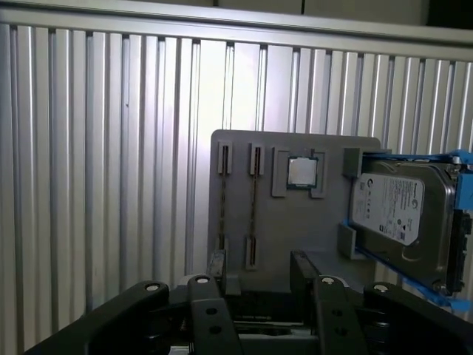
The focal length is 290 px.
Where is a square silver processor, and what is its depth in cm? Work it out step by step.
Pixel: (303, 166)
Edges: (301, 188), (303, 157)
Size in pixels = √((303 − 301)² + (188 − 157)²) = 31 px
Physical size ≈ 3.6 cm
Depth = focal length × physical size ÷ size in pixels = 290 × 3.6 ÷ 31 = 33.7 cm
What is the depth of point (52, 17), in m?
0.318
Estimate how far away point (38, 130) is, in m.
0.331
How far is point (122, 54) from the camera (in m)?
0.330
